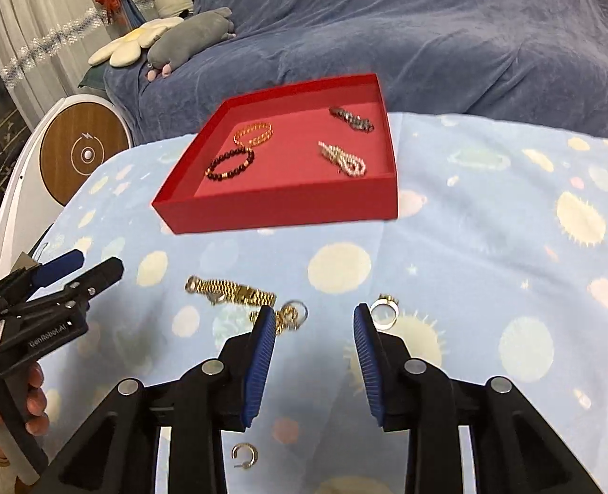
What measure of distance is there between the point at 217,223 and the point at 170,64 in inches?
41.79

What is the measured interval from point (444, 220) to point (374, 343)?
0.175 meters

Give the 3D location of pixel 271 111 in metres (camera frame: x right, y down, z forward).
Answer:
(-0.052, -0.210, 0.416)

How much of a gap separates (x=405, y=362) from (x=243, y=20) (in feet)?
5.009

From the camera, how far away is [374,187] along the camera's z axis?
21.9 cm

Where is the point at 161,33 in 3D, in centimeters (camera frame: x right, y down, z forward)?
(-62.6, -90.8, 89.1)

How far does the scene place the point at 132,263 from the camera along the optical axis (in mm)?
300

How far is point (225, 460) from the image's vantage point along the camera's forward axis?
15.5 centimetres

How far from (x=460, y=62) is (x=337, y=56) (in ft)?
1.120

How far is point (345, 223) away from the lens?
25.7cm

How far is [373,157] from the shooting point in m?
0.303

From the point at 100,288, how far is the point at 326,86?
37.7cm

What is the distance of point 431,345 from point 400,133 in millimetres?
251

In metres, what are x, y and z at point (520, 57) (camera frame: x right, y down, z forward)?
(0.579, -0.505, 0.489)

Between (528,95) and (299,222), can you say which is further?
(528,95)

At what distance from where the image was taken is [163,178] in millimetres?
401

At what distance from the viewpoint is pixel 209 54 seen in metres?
0.918

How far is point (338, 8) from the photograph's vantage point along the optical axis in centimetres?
83.0

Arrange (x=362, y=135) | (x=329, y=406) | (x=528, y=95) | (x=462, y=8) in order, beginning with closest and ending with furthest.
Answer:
(x=329, y=406)
(x=362, y=135)
(x=528, y=95)
(x=462, y=8)

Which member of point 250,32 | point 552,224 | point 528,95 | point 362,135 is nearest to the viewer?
point 552,224

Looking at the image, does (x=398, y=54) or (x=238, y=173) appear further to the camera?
(x=398, y=54)

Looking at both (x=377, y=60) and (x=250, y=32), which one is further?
(x=250, y=32)

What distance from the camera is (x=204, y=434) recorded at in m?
0.053
